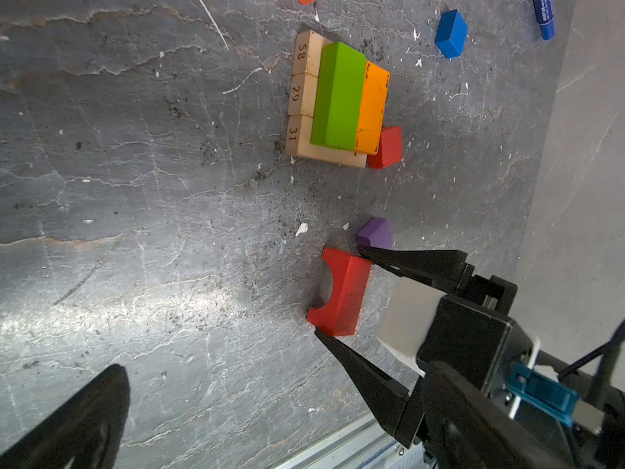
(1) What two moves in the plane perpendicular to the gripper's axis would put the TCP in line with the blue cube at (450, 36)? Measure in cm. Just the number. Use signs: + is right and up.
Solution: [17.4, 9.5]
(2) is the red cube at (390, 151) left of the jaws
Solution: no
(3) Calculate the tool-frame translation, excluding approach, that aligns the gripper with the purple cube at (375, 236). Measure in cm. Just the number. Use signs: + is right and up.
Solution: [9.1, -5.5]
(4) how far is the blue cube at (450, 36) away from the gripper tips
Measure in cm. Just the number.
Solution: 33.7
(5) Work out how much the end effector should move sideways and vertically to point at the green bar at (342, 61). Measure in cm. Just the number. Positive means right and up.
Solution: [4.4, 8.0]
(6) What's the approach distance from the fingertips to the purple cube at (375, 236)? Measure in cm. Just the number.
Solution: 17.1
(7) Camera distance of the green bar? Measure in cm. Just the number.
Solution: 19.5
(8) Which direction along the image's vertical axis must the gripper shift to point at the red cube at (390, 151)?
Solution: up
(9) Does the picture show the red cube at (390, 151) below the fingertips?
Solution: no
